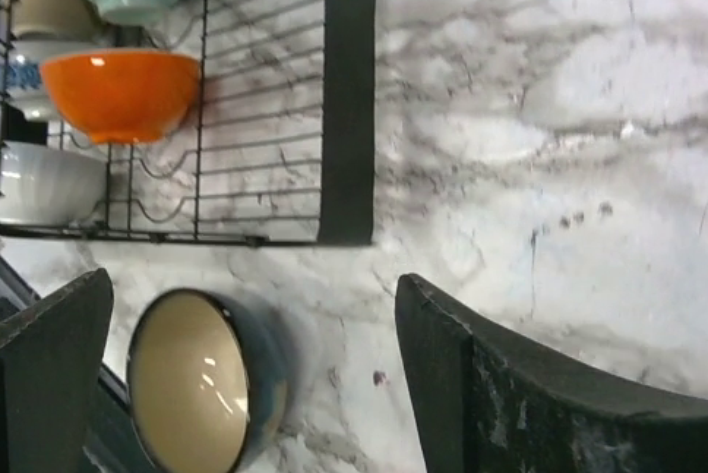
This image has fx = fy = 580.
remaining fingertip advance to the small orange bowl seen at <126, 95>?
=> 23.2 centimeters more.
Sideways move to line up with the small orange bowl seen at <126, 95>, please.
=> Maybe 9.3 centimeters to the left.
